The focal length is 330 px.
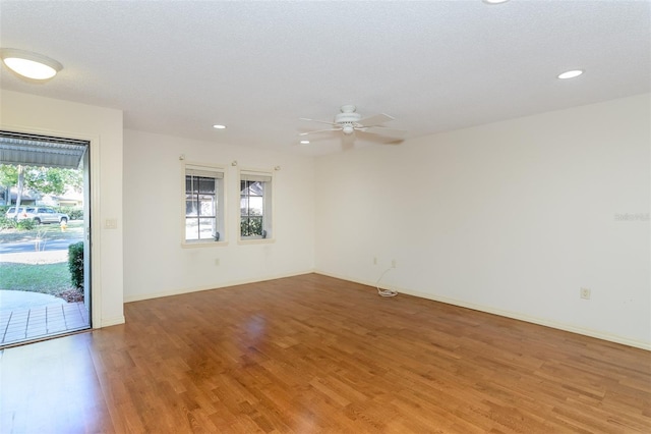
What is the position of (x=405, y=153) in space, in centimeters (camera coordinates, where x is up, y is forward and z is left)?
(102, 529, -128)

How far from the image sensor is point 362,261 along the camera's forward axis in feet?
19.7

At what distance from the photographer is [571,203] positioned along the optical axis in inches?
144

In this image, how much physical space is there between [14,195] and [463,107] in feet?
16.5

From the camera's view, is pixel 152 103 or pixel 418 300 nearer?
pixel 152 103

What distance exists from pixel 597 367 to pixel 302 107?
3.64 meters

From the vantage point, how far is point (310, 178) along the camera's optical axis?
6.91 metres

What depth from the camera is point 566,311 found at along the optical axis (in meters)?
3.70

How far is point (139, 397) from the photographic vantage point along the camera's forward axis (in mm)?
2318

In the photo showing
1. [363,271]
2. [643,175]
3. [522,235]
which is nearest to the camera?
[643,175]

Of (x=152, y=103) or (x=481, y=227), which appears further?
(x=481, y=227)

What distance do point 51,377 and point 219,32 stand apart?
2.89 meters

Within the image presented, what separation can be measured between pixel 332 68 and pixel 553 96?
230cm

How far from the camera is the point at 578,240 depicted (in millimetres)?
3627

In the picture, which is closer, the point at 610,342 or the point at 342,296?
the point at 610,342

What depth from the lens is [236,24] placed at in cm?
205

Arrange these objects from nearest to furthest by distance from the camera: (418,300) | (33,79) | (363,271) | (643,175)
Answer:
(33,79) < (643,175) < (418,300) < (363,271)

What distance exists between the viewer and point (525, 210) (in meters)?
4.01

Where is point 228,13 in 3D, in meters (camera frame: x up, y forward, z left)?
(1.18, 1.93, 0.57)

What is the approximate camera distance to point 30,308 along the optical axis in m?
4.21

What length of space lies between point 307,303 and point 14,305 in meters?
3.66

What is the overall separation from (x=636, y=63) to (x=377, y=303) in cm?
366

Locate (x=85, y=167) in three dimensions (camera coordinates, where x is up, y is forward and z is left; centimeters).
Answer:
(58, 386, 280)
